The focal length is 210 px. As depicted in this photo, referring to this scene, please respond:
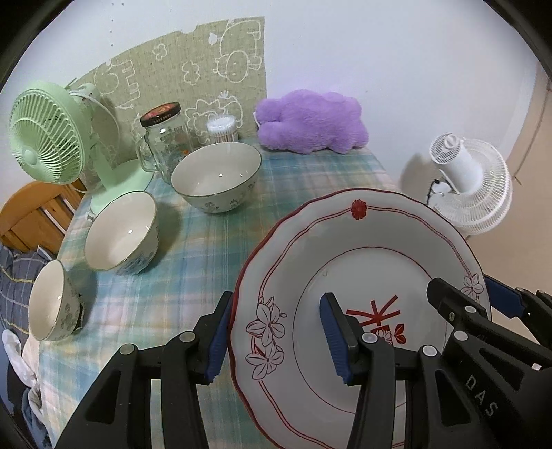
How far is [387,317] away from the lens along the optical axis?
12.0cm

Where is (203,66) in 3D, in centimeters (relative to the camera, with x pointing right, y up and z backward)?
(-14.3, 33.6, -28.6)

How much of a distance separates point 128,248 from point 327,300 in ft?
0.95

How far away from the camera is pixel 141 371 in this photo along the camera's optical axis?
5.8 centimetres

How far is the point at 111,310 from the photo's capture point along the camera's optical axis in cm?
21.7

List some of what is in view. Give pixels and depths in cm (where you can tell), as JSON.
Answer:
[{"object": "purple plush", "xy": [311, 121], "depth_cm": 33.9}, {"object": "green desk fan", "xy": [41, 138]}, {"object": "lidded glass jar", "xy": [166, 138]}, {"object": "cotton swab tub", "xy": [223, 130], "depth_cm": 33.6}, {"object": "plaid-covered table", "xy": [193, 263], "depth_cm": 25.9}, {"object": "white plate", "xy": [362, 249], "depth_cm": 13.7}]

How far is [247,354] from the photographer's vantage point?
93 mm

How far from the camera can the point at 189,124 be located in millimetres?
385

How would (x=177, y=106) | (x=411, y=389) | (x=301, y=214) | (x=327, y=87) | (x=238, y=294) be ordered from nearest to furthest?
1. (x=411, y=389)
2. (x=238, y=294)
3. (x=301, y=214)
4. (x=177, y=106)
5. (x=327, y=87)

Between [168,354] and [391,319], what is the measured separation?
128 mm

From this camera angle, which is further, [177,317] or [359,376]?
[177,317]

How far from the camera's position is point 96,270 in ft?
0.58

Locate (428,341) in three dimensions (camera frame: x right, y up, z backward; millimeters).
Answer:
(103, -69, -106)

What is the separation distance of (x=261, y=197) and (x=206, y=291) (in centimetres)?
16.4

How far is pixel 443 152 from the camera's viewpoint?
0.35 meters

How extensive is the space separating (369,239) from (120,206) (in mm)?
314

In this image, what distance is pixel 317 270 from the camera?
13.1cm

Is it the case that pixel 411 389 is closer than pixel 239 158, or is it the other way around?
pixel 411 389
